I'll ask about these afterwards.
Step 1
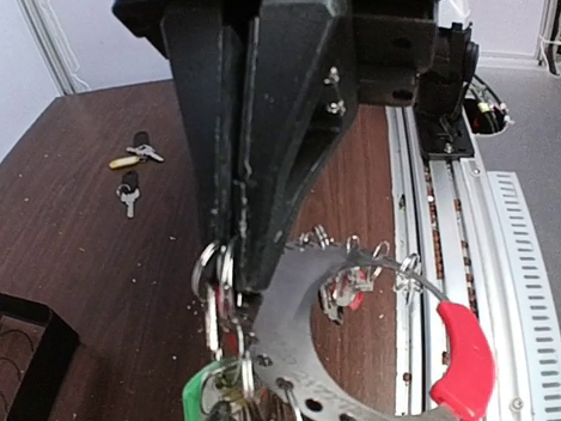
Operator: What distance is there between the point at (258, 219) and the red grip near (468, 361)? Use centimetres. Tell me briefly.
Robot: roughly 7.7 cm
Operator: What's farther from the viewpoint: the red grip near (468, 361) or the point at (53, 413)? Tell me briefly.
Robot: The point at (53, 413).
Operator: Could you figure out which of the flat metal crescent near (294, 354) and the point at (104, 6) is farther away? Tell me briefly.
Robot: The point at (104, 6) is the farther one.
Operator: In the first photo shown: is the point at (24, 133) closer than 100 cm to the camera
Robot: Yes.
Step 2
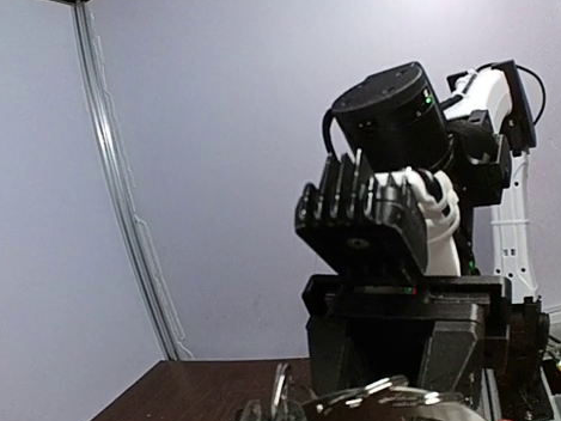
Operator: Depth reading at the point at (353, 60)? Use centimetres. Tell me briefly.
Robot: It's about 68.7 cm away.
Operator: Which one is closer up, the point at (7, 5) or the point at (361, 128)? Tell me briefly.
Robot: The point at (361, 128) is closer to the camera.
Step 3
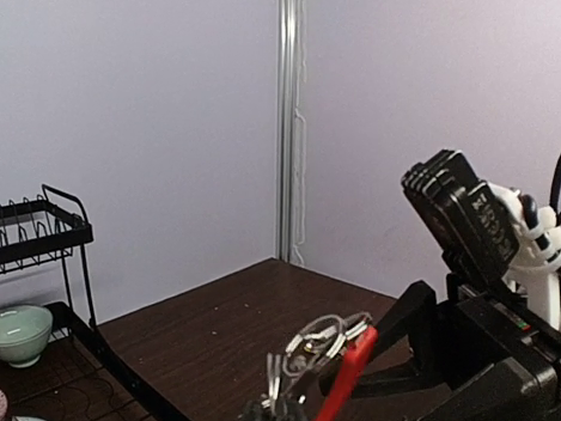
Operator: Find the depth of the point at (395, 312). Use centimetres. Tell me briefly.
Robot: 20.4 cm or so.
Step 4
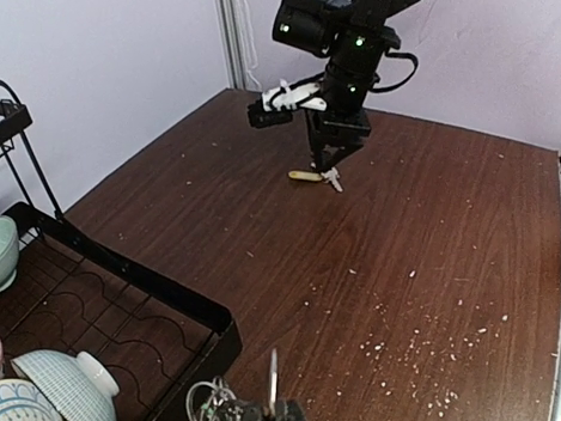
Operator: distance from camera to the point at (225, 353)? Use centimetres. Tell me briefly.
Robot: The depth is 33.4 cm.
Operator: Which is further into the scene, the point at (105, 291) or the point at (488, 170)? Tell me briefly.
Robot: Farther: the point at (488, 170)
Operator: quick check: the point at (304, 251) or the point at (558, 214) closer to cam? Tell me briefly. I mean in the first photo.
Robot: the point at (304, 251)
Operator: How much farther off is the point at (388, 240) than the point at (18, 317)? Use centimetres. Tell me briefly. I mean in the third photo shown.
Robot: About 34.0 cm.
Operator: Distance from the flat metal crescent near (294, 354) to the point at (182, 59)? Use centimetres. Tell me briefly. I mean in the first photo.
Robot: 8.1 cm or so.
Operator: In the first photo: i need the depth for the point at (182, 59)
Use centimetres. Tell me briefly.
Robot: 9.8 cm or so.
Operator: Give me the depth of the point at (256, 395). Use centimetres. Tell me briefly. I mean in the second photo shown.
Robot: The depth is 68.4 cm.
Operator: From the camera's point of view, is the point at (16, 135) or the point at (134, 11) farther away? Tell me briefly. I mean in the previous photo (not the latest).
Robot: I think the point at (134, 11).
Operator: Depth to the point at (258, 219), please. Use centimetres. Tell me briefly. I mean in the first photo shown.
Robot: It's roughly 10.0 cm from the lens.
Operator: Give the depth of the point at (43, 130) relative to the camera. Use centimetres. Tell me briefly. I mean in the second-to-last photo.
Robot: Estimated at 53.7 cm.
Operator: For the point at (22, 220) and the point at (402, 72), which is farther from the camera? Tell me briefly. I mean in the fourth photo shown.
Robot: It would be the point at (402, 72).
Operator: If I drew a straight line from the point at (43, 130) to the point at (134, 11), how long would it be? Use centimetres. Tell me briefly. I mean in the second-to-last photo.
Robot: ~26.2 cm
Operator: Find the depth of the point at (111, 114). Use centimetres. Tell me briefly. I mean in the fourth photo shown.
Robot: It's about 63.9 cm away.
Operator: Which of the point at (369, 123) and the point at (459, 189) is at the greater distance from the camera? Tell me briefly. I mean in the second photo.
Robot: It would be the point at (459, 189).
